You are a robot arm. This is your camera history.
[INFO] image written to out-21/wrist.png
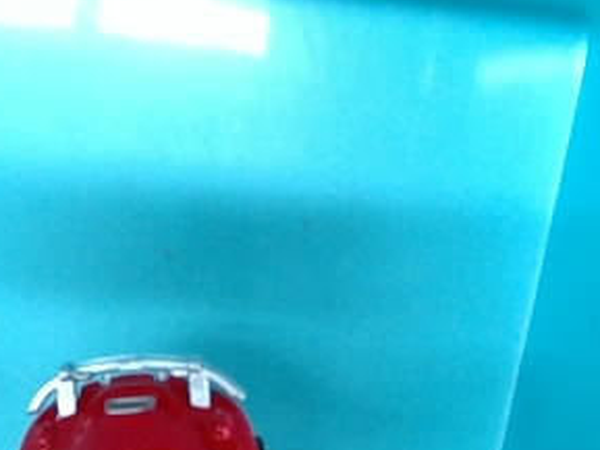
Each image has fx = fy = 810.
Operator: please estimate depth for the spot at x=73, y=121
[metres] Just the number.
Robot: 0.215
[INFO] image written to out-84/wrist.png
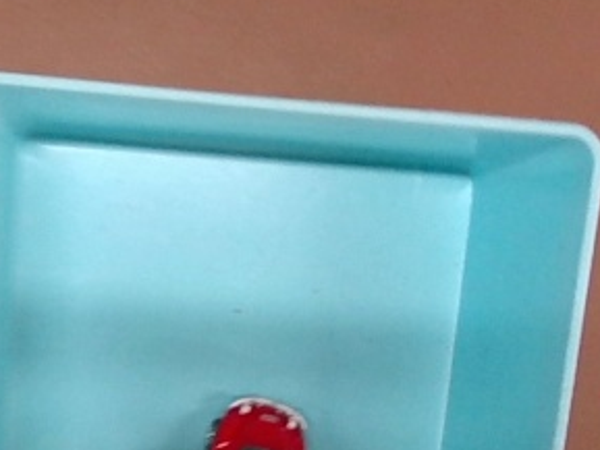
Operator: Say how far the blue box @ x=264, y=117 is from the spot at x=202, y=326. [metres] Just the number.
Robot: 0.125
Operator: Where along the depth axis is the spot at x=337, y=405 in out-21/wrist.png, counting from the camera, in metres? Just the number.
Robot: 0.240
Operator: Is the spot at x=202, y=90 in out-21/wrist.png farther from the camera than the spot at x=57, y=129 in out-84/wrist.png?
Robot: No
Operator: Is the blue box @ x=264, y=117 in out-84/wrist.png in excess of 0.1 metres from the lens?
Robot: Yes
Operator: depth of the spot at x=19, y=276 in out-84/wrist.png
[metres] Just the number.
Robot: 0.374
